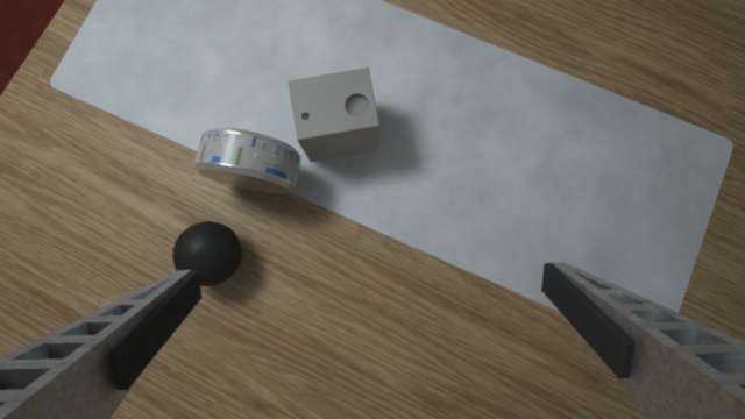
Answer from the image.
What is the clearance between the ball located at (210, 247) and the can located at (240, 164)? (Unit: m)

~0.04 m.

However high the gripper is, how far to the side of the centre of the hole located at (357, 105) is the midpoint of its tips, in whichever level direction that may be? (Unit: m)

~0.14 m.

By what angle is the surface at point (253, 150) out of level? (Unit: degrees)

~21°.

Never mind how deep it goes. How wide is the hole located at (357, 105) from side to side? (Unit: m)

~0.02 m.

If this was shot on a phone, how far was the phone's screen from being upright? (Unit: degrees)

~81°.

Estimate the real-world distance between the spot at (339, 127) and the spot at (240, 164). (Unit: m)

~0.08 m.

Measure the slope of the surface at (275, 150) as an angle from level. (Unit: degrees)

~44°.

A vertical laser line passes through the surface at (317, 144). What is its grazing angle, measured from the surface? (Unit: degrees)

~0°.

